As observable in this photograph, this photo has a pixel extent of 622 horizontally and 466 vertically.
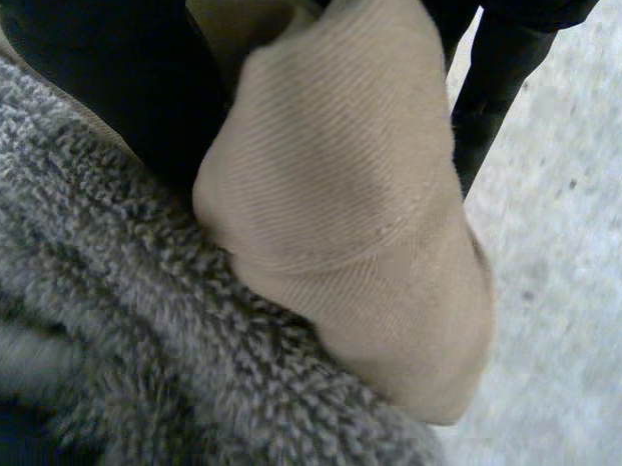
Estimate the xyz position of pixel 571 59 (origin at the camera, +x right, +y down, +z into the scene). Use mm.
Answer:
(320, -214, 477)

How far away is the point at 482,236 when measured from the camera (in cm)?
46.4

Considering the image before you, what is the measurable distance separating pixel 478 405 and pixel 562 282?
16.9 centimetres

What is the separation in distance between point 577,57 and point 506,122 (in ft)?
0.39

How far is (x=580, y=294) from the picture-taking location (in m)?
0.44

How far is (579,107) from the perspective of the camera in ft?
1.54

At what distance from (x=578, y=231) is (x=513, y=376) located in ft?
0.60

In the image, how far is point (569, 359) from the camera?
43.5 centimetres

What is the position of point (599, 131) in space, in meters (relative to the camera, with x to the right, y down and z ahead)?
(0.342, -0.121, 0.462)

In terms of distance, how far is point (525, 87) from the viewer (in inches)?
18.94

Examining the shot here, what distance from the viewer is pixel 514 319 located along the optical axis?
44.8 cm

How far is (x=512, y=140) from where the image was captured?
47.5 centimetres

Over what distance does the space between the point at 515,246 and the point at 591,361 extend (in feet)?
0.48

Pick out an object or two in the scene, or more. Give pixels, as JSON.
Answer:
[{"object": "fuzzy grey knit", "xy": [144, 340]}]

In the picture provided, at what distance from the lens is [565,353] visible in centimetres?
43.6
